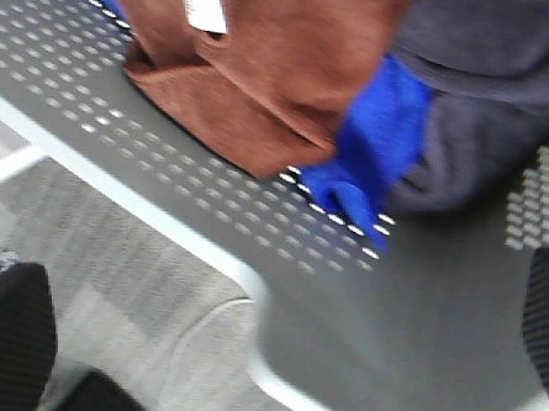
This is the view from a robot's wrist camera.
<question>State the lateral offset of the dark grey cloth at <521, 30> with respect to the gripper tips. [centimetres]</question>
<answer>9.7 cm to the right to line up with the dark grey cloth at <521, 30>.</answer>
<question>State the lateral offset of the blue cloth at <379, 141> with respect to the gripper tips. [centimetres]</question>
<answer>4.9 cm to the right to line up with the blue cloth at <379, 141>.</answer>
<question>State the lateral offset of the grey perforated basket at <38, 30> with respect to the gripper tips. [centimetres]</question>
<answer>12.3 cm to the left to line up with the grey perforated basket at <38, 30>.</answer>
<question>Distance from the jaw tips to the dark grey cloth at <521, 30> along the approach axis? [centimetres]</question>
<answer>14.1 cm from the fingertips.</answer>
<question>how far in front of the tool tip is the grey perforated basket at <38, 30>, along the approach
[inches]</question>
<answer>About 8.5 in along the axis.</answer>
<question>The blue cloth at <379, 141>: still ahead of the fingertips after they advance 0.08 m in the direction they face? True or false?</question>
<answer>True.</answer>
